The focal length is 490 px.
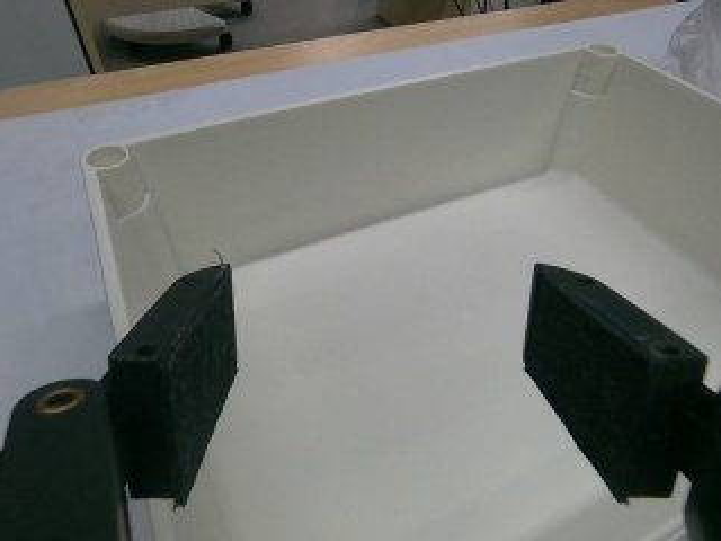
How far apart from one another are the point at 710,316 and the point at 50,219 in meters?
0.37

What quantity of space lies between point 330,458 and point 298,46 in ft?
1.44

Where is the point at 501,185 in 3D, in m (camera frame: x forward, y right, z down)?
(0.323, 0.091, -0.055)

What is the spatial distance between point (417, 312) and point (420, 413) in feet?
0.18

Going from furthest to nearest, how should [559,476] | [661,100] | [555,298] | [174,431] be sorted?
[661,100], [559,476], [555,298], [174,431]

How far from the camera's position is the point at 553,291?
0.312 feet

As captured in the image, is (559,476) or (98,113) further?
(98,113)

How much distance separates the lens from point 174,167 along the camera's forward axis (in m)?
0.22

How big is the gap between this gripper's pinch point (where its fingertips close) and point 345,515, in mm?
109

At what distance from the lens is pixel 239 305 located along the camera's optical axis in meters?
0.25

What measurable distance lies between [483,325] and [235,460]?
0.13 meters

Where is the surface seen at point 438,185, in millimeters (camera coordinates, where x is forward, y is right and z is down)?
(298, 46, -51)

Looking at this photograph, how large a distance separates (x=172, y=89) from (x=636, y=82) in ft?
1.17

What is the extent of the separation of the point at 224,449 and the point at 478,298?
0.475 ft

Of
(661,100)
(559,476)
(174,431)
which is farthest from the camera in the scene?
(661,100)

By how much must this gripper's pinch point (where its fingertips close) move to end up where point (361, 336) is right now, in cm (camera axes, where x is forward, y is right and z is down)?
(12.5, -0.3, 2.5)

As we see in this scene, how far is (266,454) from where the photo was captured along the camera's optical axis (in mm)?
196

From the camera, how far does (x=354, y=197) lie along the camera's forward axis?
0.903 feet

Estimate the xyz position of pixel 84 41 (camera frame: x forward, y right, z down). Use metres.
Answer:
(1.204, -0.707, -0.586)

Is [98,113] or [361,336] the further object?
[98,113]

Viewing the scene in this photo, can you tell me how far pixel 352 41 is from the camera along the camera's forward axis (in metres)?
0.52

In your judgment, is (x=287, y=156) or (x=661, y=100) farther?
(x=661, y=100)

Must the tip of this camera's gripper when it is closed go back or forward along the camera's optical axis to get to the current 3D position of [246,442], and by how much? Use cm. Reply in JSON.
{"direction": "forward", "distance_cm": 8.5}

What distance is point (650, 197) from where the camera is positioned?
29.2 cm

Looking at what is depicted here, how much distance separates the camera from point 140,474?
7.0 centimetres

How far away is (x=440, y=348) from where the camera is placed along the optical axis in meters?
0.24

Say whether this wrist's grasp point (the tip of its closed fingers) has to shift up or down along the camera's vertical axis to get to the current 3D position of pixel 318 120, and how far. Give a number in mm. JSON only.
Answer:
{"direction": "up", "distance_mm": 81}
